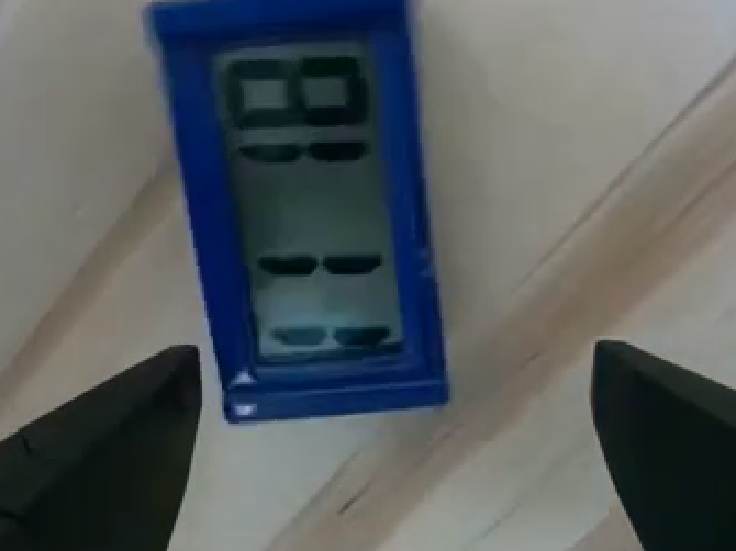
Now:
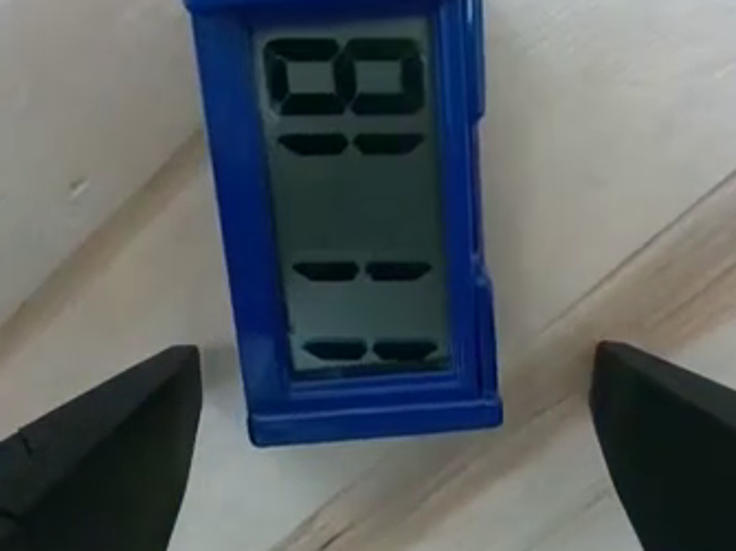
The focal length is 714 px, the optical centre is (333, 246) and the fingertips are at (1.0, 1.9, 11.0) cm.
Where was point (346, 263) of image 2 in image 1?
[305, 258]
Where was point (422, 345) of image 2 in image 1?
[377, 331]
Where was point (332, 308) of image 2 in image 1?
[295, 299]
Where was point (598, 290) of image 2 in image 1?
[560, 250]
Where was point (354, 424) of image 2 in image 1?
[322, 403]
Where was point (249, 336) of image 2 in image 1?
[221, 328]
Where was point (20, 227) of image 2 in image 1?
[33, 248]
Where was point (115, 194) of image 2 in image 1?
[110, 212]
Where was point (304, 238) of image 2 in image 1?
[266, 237]
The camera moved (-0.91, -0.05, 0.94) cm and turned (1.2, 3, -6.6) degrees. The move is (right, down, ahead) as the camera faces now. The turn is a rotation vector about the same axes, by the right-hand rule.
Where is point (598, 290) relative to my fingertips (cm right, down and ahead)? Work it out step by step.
Same point in image 1: (560, 250)
Lens distortion: small
Without the rotation = (560, 250) rotated by (-1.2, -3, 6.6) degrees = (517, 288)
Parallax in x = 517 - 598 = -81 px
Pixels from centre = 517 - 333 = 184 px
Depth = (focal length * move right - pixels from centre * move ahead) / parallax = (714 * (-0.91) - 184 * 0.94) / (-81) = (-649.74 - 172.96) / (-81) = -822.7 / (-81) = 10.2 cm
Right of the camera = (x - centre x) * depth / focal length = (598 - 333) * 10.2 / 714 = 3.8 cm
Down from the camera = (y - centre y) * depth / focal length = (290 - 246) * 10.2 / 714 = 0.6 cm
From the fingertips = (right, down, depth) - fingertips = (3.8, 0.6, 10.2) - (1.0, 1.9, 11.0) = (2.8, -1.3, -0.8) cm
Between the fingers? maybe
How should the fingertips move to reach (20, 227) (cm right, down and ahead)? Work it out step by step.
Same point in image 1: (33, 248)
Lens distortion: small
Without the rotation = (33, 248) rotated by (-1.2, -3, 6.6) degrees = (-11, 226)
Parallax in x = -11 - 20 = -31 px
Pixels from centre = -11 - 333 = -344 px
Depth = (focal length * move right - pixels from centre * move ahead) / parallax = (714 * (-0.91) - (-344) * 0.94) / (-31) = (-649.74 - (-323.36)) / (-31) = -326.38 / (-31) = 10.5 cm
Right of the camera = (x - centre x) * depth / focal length = (20 - 333) * 10.5 / 714 = -4.6 cm
Down from the camera = (y - centre y) * depth / focal length = (227 - 246) * 10.5 / 714 = -0.3 cm
From the fingertips = (right, down, depth) - fingertips = (-4.6, -0.3, 10.5) - (1.0, 1.9, 11.0) = (-5.6, -2.2, -0.5) cm
Between the fingers? no
